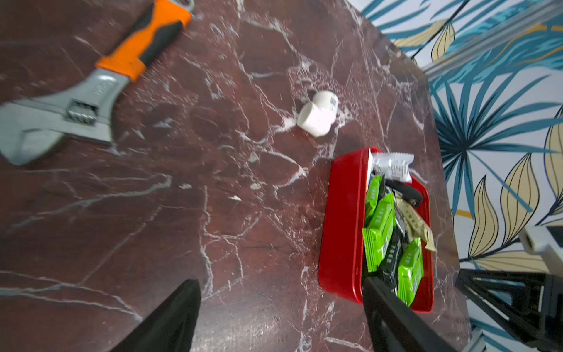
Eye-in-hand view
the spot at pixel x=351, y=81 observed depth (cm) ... 37.6
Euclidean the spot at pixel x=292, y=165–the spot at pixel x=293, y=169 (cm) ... 0.6
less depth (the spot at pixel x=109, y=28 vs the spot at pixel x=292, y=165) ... spot at pixel x=109, y=28
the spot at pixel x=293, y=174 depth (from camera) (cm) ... 25.9
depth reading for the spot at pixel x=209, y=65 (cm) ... 21.8
